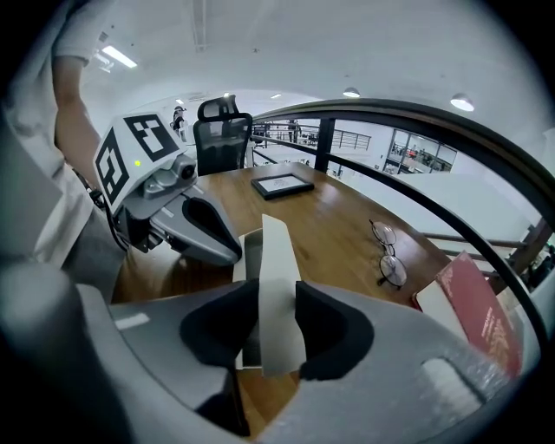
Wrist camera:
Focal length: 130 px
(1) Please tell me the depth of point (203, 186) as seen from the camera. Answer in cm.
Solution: 38.9 centimeters
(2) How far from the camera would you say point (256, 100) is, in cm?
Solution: 352.2 centimeters
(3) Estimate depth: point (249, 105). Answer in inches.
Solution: 141.1 inches
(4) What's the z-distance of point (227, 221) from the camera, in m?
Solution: 0.172 meters
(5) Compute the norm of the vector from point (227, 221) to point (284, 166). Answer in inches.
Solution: 18.2 inches
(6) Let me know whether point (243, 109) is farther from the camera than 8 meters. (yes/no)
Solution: no
